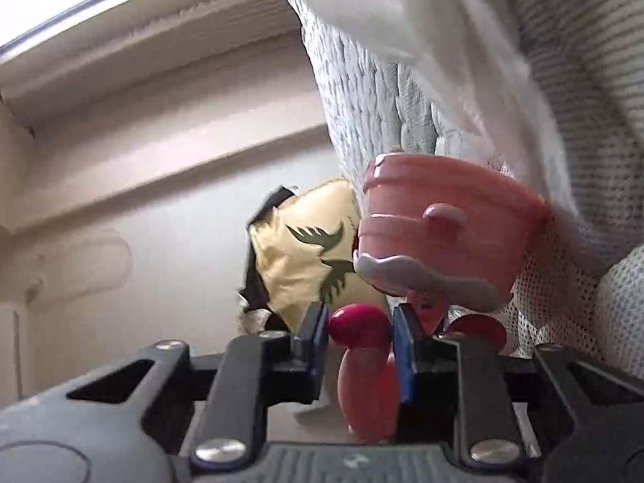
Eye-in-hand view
1. the pink container @ (449,228) how wide
Probably around 0.050 m.
2. Guess how far the pink container @ (449,228) is from the lens.
Its depth is about 0.129 m.
